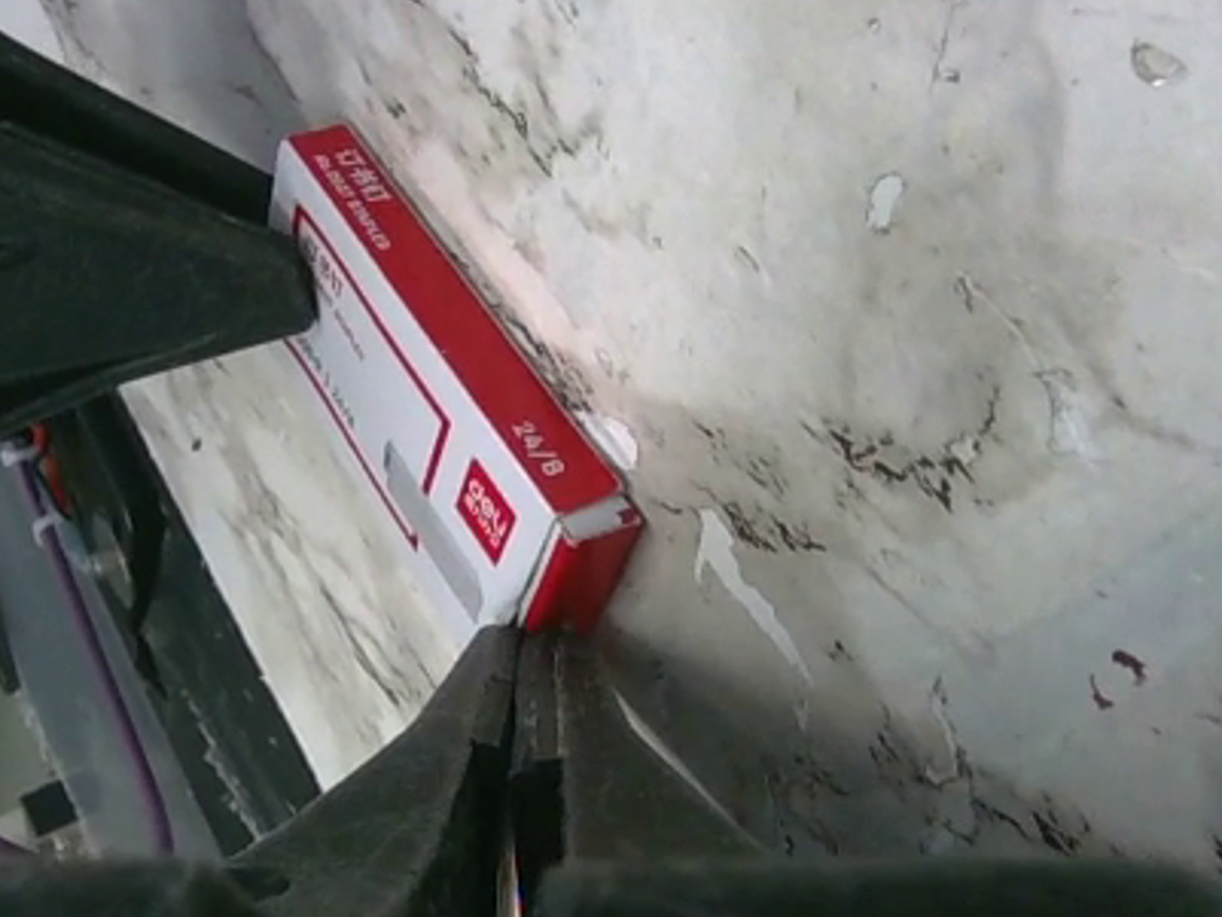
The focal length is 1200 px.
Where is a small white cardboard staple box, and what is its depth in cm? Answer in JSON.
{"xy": [519, 522], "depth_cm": 13.7}
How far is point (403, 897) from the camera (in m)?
0.07
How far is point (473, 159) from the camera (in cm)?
14.1
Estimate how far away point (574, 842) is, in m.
0.08
